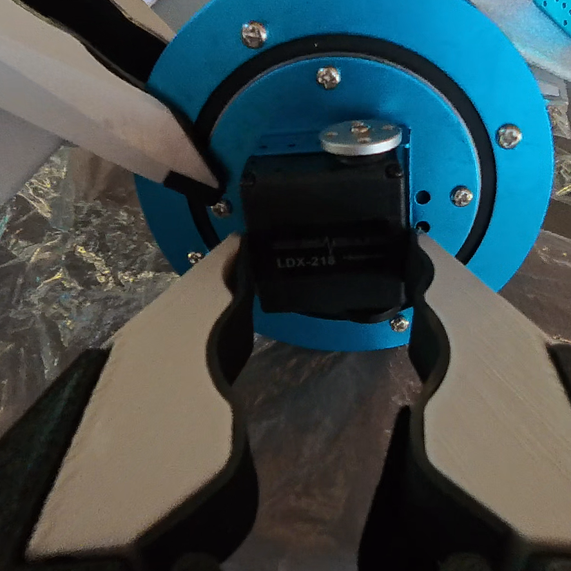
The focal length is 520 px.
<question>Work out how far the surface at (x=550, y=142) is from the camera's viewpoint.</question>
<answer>Close to 0.131 metres.</answer>
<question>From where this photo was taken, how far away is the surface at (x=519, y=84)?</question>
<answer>0.125 metres.</answer>
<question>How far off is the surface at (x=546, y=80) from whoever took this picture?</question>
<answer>Estimated at 0.294 metres.</answer>
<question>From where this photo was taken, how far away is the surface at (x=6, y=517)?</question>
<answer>I'd say 0.069 metres.</answer>
